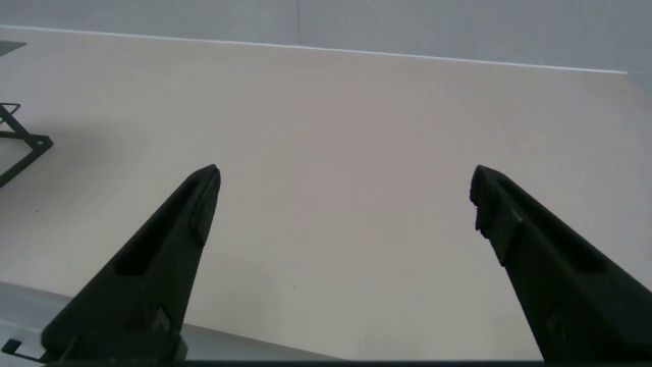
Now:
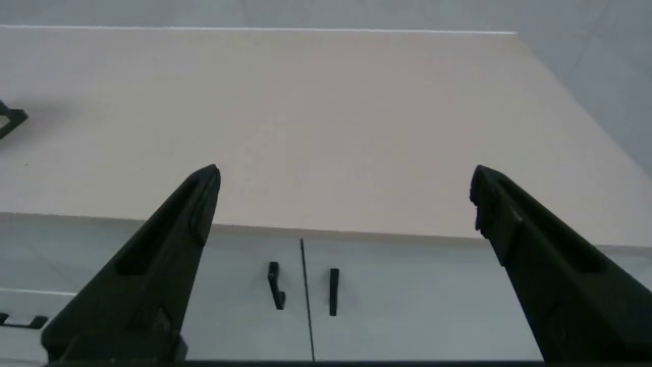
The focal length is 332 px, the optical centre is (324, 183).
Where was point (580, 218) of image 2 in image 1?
out of view
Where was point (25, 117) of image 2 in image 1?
[50, 145]
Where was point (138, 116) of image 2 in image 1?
[169, 157]
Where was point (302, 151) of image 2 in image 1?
[360, 229]
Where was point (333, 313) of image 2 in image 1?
out of view
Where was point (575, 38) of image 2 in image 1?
out of view
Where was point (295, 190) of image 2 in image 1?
[351, 289]
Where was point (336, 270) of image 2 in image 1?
out of view
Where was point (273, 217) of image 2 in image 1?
[322, 331]
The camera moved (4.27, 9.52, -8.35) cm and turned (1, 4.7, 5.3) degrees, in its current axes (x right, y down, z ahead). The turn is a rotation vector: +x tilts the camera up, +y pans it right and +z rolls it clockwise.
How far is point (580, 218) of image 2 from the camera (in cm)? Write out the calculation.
In image 1: out of view, so can't triangulate
Estimated depth ≈ 36.3 cm
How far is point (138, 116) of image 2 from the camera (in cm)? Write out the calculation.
In image 1: (169, 157)
Lens distortion: small
With the camera's turn undone = (169, 157) rotated by (-1, -4.7, -5.3) degrees = (133, 178)
Parallax in y = 178 - 116 = 62 px
Pixels from centre = 178 - 183 = -5 px
Depth = (focal length × move down - pixels from centre × move ahead) / parallax = (332 × 9.52 - (-5) × (-8.35)) / 62 = (3160.64 - 41.75) / 62 = 3118.89 / 62 = 50.3 cm
